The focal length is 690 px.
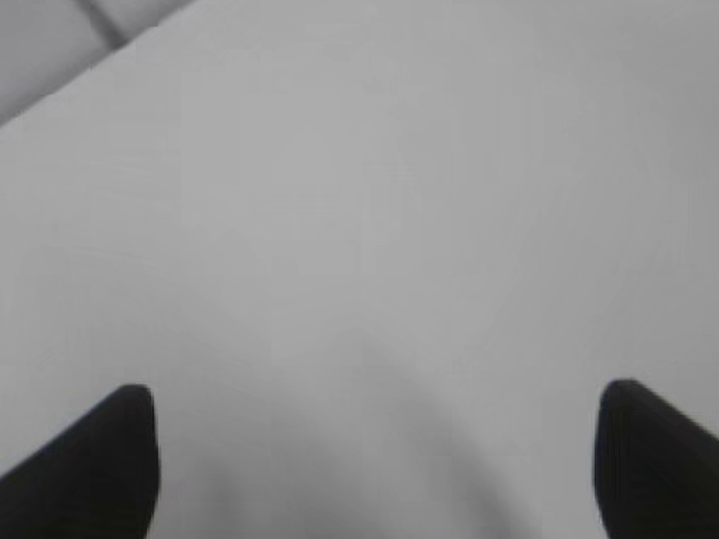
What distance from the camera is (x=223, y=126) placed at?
10.95 inches

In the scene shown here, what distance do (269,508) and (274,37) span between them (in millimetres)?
195

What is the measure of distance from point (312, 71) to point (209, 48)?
5.2 cm

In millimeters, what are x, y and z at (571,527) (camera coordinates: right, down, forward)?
(56, 68, 189)

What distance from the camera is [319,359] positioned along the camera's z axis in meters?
0.222

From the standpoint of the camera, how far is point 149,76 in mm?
301

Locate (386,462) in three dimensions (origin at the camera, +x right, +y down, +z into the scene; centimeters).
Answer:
(0.8, 5.5, 20.4)

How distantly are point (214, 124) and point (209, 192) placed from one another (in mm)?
34

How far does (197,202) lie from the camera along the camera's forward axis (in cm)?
26.1

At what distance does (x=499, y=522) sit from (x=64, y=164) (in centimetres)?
21.4

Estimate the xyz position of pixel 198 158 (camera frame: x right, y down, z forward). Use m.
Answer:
(-0.063, -0.044, 0.272)

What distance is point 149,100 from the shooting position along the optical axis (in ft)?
0.962

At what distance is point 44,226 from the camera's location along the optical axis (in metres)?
0.269

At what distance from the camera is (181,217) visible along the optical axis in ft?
0.851

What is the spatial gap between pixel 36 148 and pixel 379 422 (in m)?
0.190

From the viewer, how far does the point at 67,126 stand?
29.5 cm

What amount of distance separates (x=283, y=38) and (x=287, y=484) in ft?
0.613

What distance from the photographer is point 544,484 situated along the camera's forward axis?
19.5cm
